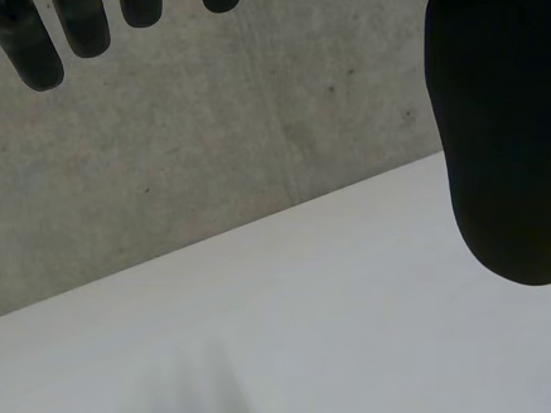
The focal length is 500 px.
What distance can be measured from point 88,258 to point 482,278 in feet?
1.71

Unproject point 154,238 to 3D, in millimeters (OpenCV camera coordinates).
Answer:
(-180, 47, 722)

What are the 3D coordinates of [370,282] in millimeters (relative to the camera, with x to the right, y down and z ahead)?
(88, 72, 477)

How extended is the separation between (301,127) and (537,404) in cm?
52.3

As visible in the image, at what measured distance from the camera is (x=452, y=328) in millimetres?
381

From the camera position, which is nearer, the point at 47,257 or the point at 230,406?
the point at 230,406

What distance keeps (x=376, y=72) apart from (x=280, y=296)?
42.2 cm

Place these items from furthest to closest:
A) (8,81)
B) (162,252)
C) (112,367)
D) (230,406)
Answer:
(162,252) > (8,81) > (112,367) > (230,406)

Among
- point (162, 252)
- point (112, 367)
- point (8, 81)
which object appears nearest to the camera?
point (112, 367)

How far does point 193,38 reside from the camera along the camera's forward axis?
2.216ft

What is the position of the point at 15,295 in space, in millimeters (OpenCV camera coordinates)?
(-372, 128, 681)

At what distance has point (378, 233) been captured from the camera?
0.58 m

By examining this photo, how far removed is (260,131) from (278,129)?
2.7 centimetres

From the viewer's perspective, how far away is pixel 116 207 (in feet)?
2.28

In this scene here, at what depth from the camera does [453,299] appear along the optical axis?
416mm

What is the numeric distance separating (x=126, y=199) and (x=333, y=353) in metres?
0.42

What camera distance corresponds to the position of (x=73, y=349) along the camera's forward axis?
1.694 ft

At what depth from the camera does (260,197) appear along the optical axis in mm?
756

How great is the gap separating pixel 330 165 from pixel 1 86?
0.48 meters

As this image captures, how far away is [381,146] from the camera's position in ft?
2.61

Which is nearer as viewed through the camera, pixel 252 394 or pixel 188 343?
pixel 252 394

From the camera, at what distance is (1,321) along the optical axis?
25.99 inches
